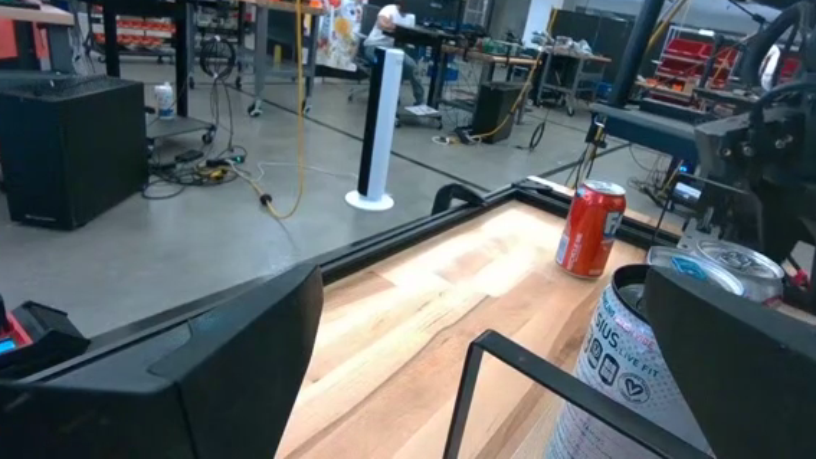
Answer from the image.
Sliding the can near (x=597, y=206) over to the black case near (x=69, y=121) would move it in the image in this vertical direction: up.
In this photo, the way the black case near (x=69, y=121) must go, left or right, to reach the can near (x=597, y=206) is right.
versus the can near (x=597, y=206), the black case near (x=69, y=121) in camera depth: farther
